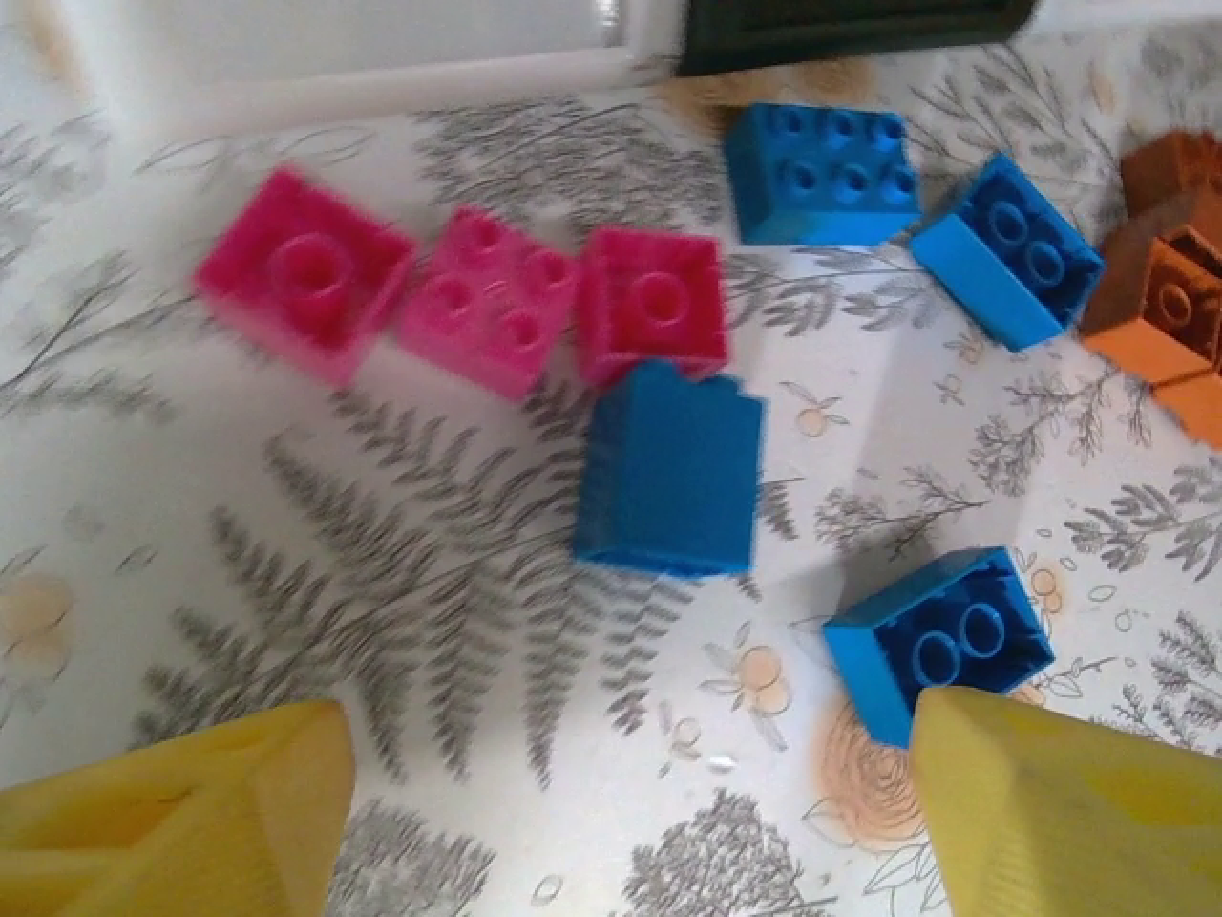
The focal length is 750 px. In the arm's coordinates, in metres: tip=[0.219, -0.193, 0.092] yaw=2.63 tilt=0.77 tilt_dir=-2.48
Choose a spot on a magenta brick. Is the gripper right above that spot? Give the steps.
Magenta brick: at (308, 276)
Spot straight below the gripper: (510, 696)
Error right in the image: about -0.047 m
Error up in the image: about 0.084 m
Image right, in the arm's axes = (cos(yaw), sin(yaw)) = (cos(2.63), sin(2.63)) = (-0.872, 0.490)
Image up, in the arm's axes = (-sin(yaw), cos(yaw)) = (-0.490, -0.872)
Move = error right * image right + error up * image up = -0.047 * (-0.872, 0.490) + 0.084 * (-0.490, -0.872) = (0.000, -0.096) m
Target = tip + move = (0.219, -0.193) + (0.000, -0.096) = (0.219, -0.289) m
Distance to move = sqrt(0.000^2 + (-0.096)^2) = 0.096 m
Lined up (within 0.02 m)? 0.096 >= 0.02, so no
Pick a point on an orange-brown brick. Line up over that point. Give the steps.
Orange-brown brick: at (1180, 161)
Spot straight below the gripper: (510, 696)
Error right in the image: about 0.217 m
Error up in the image: about 0.164 m
Image right, in the arm's axes = (cos(yaw), sin(yaw)) = (cos(2.63), sin(2.63)) = (-0.872, 0.490)
Image up, in the arm's axes = (-sin(yaw), cos(yaw)) = (-0.490, -0.872)
Move = error right * image right + error up * image up = 0.217 * (-0.872, 0.490) + 0.164 * (-0.490, -0.872) = (-0.270, -0.037) m
Target = tip + move = (0.219, -0.193) + (-0.270, -0.037) = (-0.051, -0.230) m
Distance to move = sqrt((-0.270)^2 + (-0.037)^2) = 0.273 m
Lined up before the move (within 0.02 m)? 0.273 >= 0.02, so no
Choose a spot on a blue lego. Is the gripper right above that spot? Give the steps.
Blue lego: at (1007, 256)
Spot straight below the gripper: (510, 696)
Error right in the image: about 0.140 m
Error up in the image: about 0.119 m
Image right, in the arm's axes = (cos(yaw), sin(yaw)) = (cos(2.63), sin(2.63)) = (-0.872, 0.490)
Image up, in the arm's axes = (-sin(yaw), cos(yaw)) = (-0.490, -0.872)
Move = error right * image right + error up * image up = 0.140 * (-0.872, 0.490) + 0.119 * (-0.490, -0.872) = (-0.180, -0.035) m
Target = tip + move = (0.219, -0.193) + (-0.180, -0.035) = (0.039, -0.228) m
Distance to move = sqrt((-0.180)^2 + (-0.035)^2) = 0.183 m
Lined up (within 0.02 m)? 0.183 >= 0.02, so no
